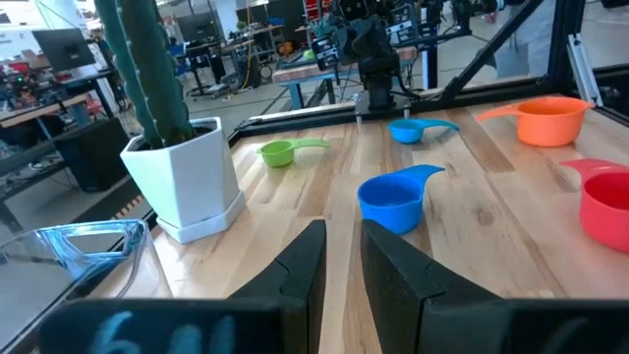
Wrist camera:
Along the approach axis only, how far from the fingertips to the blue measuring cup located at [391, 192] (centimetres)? About 28.5 cm, forward only.
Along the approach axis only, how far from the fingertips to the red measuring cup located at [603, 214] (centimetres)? About 15.4 cm, forward only.
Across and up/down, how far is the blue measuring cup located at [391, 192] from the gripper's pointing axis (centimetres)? Go 8.5 cm to the right and 10.0 cm down.
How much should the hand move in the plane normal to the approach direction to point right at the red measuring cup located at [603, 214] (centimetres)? To center the red measuring cup located at [603, 214] on the tool axis, the gripper moves 24.1 cm to the right and 6.8 cm down.
